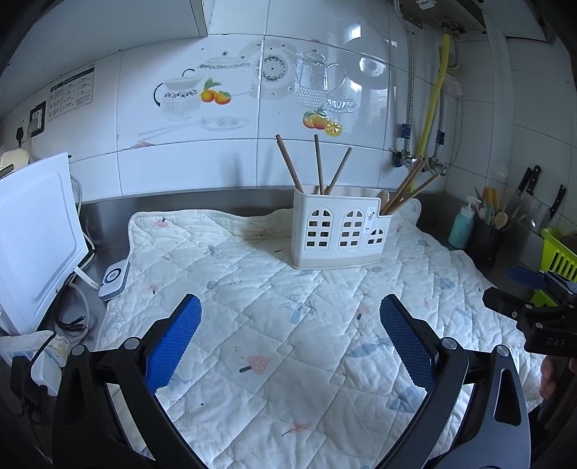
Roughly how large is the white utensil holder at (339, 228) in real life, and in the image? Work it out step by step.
Physical size ≈ 15.3 cm
Opposite edges: (340, 267), (342, 186)
Apparent size = sqrt((342 - 340)^2 + (267 - 186)^2) = 81 px
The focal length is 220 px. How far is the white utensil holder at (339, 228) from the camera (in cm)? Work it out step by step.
Depth = focal length * physical size / apparent size = 220 * 15.3 / 81 = 41.6 cm
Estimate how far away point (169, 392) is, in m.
0.167
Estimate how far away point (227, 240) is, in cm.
47.6
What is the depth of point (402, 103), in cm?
47.9
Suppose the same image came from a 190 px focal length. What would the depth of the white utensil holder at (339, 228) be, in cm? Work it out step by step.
Depth = focal length * physical size / apparent size = 190 * 15.3 / 81 = 35.9 cm
